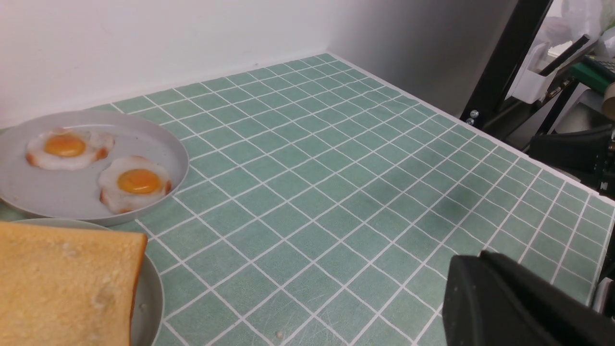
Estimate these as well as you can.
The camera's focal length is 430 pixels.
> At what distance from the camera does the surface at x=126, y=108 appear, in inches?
24.4
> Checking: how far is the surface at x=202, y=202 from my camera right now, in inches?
19.5
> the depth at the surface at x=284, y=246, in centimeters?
46.6
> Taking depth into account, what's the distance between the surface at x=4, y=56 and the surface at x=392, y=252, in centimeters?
47.5
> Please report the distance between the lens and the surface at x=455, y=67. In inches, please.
62.6
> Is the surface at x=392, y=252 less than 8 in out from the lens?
No.
